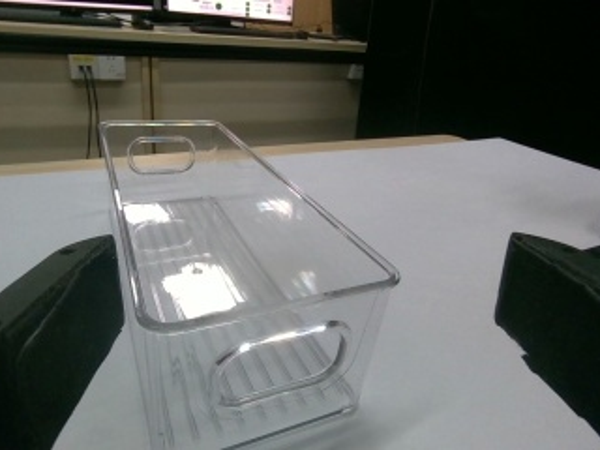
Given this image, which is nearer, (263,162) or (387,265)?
(387,265)

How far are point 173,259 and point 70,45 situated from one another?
0.913 meters

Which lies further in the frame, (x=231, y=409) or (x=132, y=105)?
(x=132, y=105)

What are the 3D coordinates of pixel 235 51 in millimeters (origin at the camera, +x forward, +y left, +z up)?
(1180, 191, 509)

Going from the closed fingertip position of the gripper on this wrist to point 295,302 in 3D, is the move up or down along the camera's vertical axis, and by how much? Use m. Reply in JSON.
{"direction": "down", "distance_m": 0.019}

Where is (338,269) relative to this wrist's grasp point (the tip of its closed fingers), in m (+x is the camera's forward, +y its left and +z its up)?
(0.085, -0.018, -0.014)

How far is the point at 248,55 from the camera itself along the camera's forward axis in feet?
3.962

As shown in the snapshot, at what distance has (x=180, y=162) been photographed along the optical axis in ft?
1.203

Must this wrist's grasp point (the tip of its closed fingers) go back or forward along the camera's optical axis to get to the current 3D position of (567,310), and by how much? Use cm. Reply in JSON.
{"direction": "back", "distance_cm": 3.7}

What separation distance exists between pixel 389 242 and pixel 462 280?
6.5 cm

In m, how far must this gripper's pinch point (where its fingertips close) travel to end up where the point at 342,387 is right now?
0.091

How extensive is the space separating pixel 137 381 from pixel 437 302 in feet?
0.634

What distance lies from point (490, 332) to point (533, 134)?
1.393 m

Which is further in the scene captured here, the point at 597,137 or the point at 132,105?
the point at 132,105

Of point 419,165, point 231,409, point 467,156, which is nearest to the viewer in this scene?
point 231,409

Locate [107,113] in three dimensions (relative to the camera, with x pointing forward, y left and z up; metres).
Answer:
(1.386, 0.680, 0.395)

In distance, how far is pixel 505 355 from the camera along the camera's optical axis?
0.242 metres

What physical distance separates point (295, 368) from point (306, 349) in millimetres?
16

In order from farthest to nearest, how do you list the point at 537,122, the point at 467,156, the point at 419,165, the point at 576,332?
the point at 537,122
the point at 467,156
the point at 419,165
the point at 576,332

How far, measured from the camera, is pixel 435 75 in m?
1.576

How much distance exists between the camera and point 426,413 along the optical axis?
0.648 ft

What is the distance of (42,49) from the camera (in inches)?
35.27

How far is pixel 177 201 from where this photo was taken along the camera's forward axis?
1.185ft

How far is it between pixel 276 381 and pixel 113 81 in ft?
4.709

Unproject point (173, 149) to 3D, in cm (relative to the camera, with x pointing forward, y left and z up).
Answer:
(36.7, 11.7, 7.0)

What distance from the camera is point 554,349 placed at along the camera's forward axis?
82mm

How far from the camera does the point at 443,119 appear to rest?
66.59 inches
